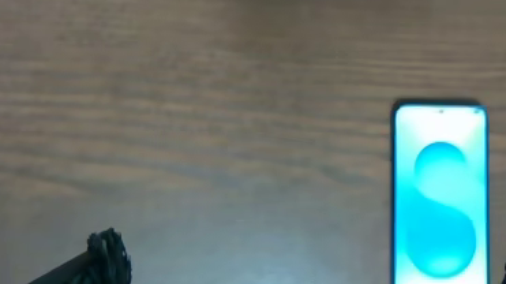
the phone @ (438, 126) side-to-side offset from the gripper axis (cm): 9.3 right
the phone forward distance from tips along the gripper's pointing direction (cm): 22.9
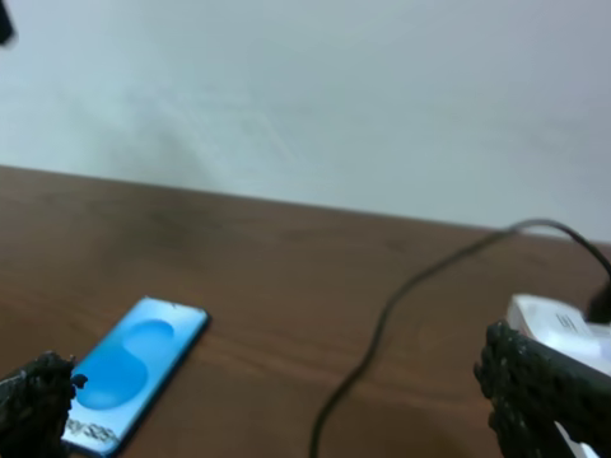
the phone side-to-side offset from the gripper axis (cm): 10.6 left
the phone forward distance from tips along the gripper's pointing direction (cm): 18.1
